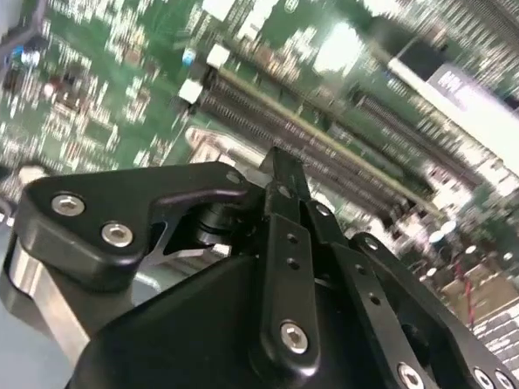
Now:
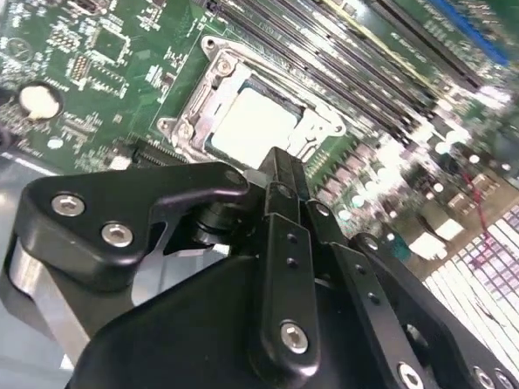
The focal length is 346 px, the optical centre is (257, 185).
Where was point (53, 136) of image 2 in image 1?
hidden
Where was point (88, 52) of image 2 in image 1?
[79, 138]
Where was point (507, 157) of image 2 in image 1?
[509, 248]
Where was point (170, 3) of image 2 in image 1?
[154, 99]
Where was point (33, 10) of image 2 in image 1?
[27, 103]
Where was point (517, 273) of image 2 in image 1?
hidden
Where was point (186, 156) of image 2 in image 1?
hidden
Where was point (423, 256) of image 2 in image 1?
hidden
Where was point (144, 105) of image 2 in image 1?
hidden
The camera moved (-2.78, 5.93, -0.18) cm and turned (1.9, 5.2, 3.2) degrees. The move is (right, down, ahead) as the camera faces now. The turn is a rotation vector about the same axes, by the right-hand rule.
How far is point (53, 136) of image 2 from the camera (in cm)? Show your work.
Same point in image 1: hidden, so can't triangulate
Estimated depth ≈ 21.5 cm
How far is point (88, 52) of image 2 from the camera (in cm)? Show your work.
Same point in image 1: (79, 138)
Lens distortion: small
Without the rotation = (79, 138) rotated by (-1.9, -5.2, -3.2) degrees = (36, 159)
Shift in y = 159 - 52 = 107 px
Pixels from centre = 159 - 185 = -26 px
Depth = (focal length * move down - pixels from centre * move ahead) / shift = (346 * 5.93 - (-26) * (-0.18)) / 107 = (2051.78 - 4.68) / 107 = 2047.1 / 107 = 19.1 cm
